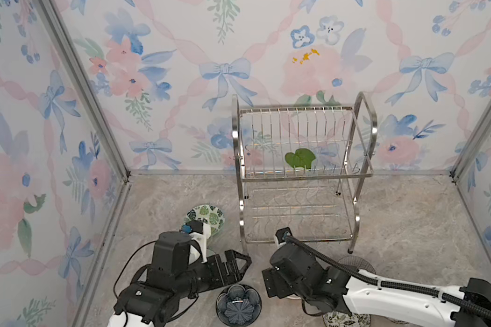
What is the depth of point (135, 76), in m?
0.99
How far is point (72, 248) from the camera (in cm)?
95.6
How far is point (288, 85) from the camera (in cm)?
101.9
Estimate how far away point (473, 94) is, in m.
1.03
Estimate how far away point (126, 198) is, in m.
1.18
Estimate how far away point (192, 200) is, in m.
1.16
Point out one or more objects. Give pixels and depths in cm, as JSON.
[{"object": "stainless steel dish rack", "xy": [298, 166], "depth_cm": 85.7}, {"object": "dark blue flower bowl", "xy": [238, 305], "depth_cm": 90.8}, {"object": "green leaf-shaped dish", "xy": [302, 158], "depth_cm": 88.1}]
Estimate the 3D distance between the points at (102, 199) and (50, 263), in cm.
33.3
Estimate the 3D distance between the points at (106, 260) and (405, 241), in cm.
89.6
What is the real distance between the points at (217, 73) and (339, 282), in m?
0.69
